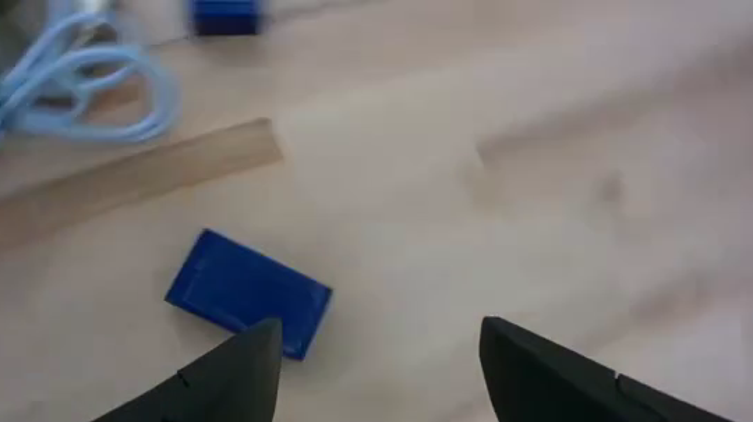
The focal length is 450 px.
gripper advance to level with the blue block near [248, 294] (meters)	0.069
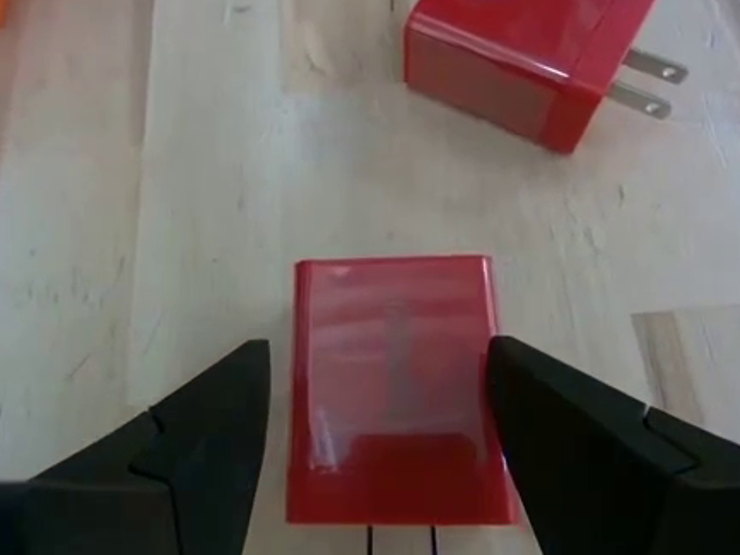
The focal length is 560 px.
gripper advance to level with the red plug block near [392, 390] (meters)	0.009
